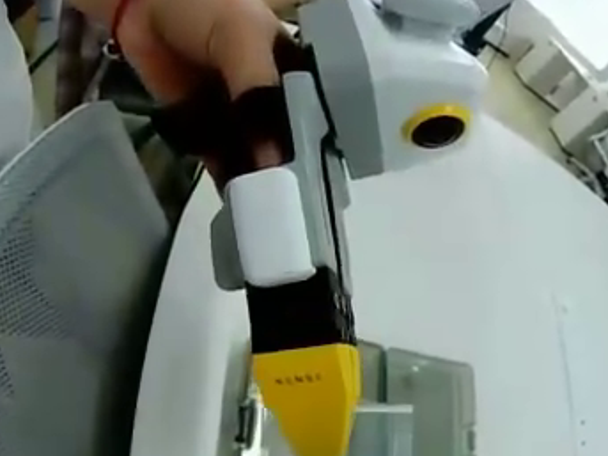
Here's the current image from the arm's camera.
**Question:** How far does point (561, 160) lie from the point of view of this shot?
A. 296.5 centimetres B. 205.7 centimetres
**Answer:** A. 296.5 centimetres

**Question:** dist point (206, 4) to point (561, 160)?
A. 381.5 centimetres B. 183.2 centimetres
**Answer:** A. 381.5 centimetres

**Question:** Farther one, point (380, 243) or point (461, 11)?
A. point (380, 243) B. point (461, 11)
**Answer:** A. point (380, 243)

